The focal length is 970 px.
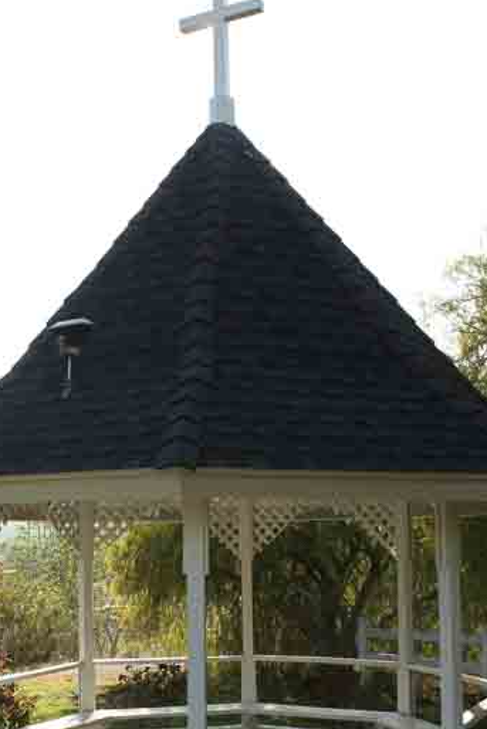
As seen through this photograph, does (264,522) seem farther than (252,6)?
Yes

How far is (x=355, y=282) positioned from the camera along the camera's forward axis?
26.1 feet

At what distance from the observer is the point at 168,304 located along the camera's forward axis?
7.38m

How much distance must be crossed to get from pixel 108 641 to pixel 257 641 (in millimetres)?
19403

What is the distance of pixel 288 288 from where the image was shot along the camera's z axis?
24.8 feet

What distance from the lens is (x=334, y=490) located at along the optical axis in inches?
244

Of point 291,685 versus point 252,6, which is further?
point 291,685

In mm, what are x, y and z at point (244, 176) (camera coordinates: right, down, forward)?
(5, -1575, 8436)

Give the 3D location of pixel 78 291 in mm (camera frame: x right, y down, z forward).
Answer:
(-1364, -597, 8049)

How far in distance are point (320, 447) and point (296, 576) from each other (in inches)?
375

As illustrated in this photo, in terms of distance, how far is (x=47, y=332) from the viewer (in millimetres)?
7793

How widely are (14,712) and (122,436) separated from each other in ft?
22.2

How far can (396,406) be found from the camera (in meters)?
6.80

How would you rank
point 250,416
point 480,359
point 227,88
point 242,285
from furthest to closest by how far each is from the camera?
1. point 480,359
2. point 227,88
3. point 242,285
4. point 250,416

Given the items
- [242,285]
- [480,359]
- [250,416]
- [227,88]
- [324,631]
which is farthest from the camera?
[324,631]

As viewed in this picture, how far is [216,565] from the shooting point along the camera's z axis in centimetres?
1504

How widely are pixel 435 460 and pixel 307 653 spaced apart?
31.4 ft

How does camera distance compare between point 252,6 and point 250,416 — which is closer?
point 250,416

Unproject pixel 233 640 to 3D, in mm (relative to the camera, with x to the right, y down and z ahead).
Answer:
(-151, 4431, 15160)

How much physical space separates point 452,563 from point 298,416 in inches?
62.2

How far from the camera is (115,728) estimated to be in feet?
42.1

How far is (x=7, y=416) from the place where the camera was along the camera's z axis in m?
7.05

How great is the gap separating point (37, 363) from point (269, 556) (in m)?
8.33
